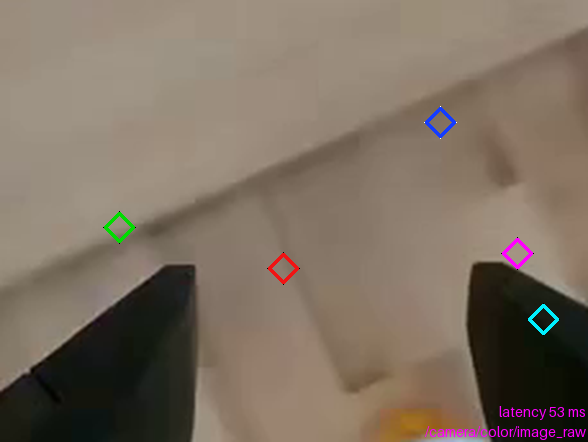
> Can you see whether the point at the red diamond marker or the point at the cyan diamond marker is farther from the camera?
point at the red diamond marker
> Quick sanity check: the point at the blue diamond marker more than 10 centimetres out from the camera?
yes
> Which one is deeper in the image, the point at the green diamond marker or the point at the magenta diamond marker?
point at the magenta diamond marker
